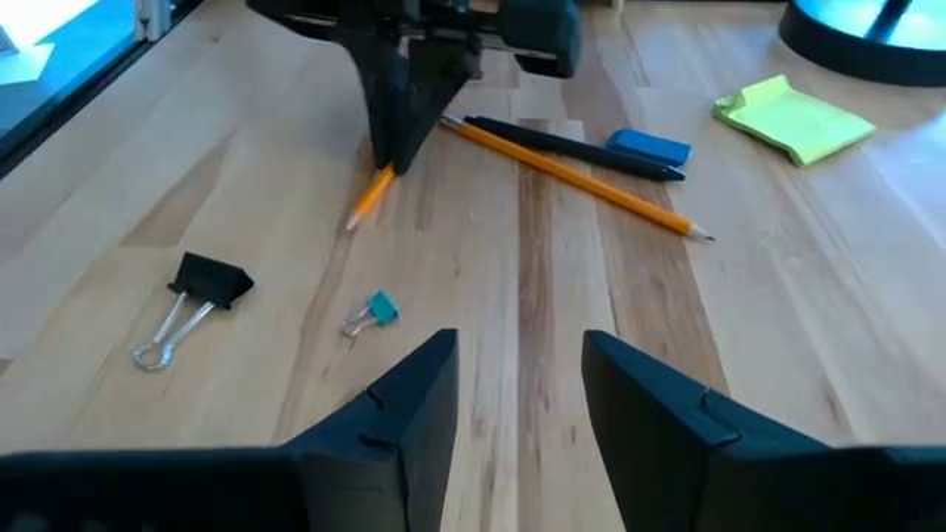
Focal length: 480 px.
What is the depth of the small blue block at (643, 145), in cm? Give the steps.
Physical span: about 4.7 cm
Opposite edges: (611, 136), (685, 157)
Span in pixels = sqrt((685 - 611)^2 + (157 - 136)^2) = 77 px
Distance from the camera = focal length * physical span / span in pixels = 480 * 4.7 / 77 = 29.3 cm
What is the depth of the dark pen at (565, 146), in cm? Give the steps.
Physical span: about 14.1 cm
Opposite edges: (467, 121), (683, 178)
Span in pixels = sqrt((683 - 467)^2 + (178 - 121)^2) = 223 px
Distance from the camera = focal length * physical span / span in pixels = 480 * 14.1 / 223 = 30.3 cm
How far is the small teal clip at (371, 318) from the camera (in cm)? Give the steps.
Physical span: about 2.5 cm
Opposite edges: (353, 336), (392, 299)
Span in pixels = sqrt((392 - 353)^2 + (336 - 299)^2) = 54 px
Distance from the camera = focal length * physical span / span in pixels = 480 * 2.5 / 54 = 22.2 cm
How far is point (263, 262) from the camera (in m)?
0.245
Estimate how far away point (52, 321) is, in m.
0.220
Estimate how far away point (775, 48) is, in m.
0.407
